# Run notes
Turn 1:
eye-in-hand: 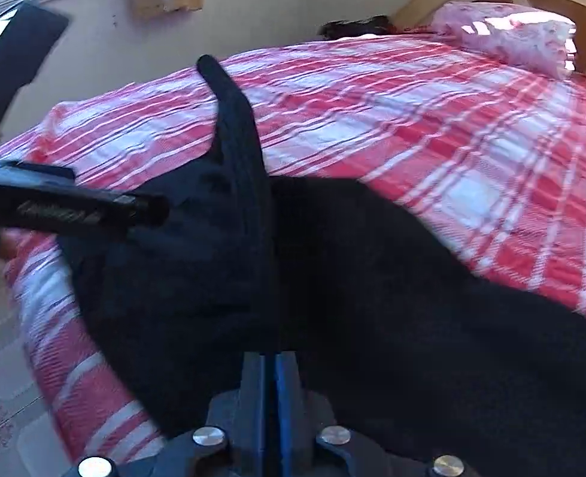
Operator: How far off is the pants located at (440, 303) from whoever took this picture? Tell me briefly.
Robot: About 18.9 cm from the camera.
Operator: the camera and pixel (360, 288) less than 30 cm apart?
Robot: Yes.
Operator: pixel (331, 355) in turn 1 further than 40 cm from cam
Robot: No.
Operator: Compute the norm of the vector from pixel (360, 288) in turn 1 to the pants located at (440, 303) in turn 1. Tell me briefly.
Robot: Best guess: 4.6 cm.
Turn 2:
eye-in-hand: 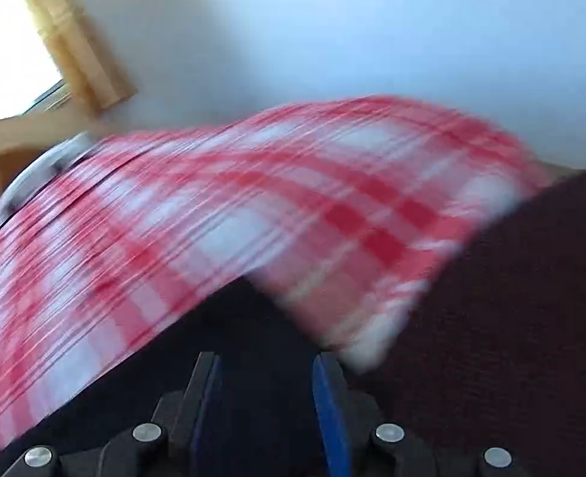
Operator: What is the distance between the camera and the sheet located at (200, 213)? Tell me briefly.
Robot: Looks like 35.4 cm.
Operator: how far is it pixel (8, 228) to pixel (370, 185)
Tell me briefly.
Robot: Around 133.1 cm, point to point.
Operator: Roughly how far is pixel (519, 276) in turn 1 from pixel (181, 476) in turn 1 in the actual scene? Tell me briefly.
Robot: Roughly 23.1 cm.
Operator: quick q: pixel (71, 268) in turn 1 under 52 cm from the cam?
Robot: Yes.
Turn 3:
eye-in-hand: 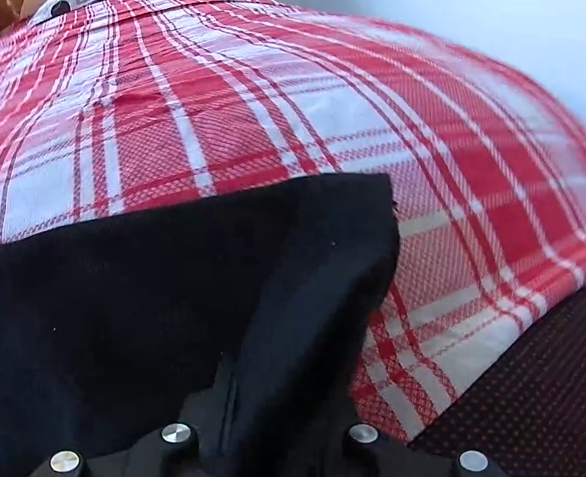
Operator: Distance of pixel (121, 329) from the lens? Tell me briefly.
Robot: I'd say 12.2 cm.
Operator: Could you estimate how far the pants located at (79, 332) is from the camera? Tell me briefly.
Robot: Somewhere near 11.7 cm.
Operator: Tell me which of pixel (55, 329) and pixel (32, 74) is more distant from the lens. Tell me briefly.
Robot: Farther: pixel (32, 74)
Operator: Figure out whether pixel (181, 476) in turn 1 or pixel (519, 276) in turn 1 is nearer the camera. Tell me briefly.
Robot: pixel (181, 476) in turn 1
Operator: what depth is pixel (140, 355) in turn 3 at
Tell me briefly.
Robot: Approximately 11.9 cm.
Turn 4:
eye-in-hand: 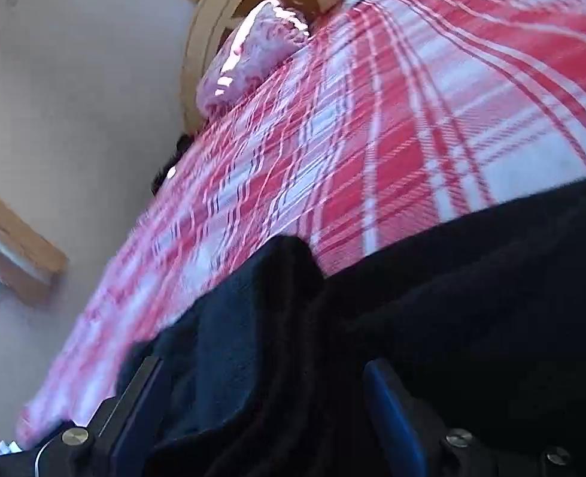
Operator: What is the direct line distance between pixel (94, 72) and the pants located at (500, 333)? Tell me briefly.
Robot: Approximately 238.2 cm.
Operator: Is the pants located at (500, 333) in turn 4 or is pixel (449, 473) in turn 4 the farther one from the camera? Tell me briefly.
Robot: The farther one is the pants located at (500, 333) in turn 4.
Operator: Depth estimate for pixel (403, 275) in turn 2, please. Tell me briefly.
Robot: Maybe 22.4 cm.
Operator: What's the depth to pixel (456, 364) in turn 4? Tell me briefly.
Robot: It's roughly 10.3 cm from the lens.
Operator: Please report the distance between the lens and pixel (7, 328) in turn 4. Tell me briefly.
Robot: Its depth is about 122.3 cm.
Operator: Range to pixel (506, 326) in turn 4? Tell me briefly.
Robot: That's 10.0 cm.
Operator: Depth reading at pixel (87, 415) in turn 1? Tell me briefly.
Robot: About 15.0 cm.
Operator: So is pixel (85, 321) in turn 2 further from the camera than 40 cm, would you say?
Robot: No.
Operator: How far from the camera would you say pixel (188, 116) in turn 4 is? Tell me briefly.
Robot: The depth is 197.2 cm.
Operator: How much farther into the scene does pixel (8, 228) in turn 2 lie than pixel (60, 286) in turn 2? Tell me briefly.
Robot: Around 60.3 cm deeper.
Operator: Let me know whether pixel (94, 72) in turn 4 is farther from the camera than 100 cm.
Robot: Yes.
